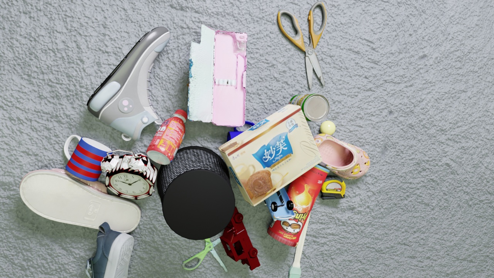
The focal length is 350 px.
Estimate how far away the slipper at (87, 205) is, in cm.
82.9
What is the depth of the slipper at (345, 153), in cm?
92.3
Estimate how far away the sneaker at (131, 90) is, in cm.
82.0
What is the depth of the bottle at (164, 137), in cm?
82.8
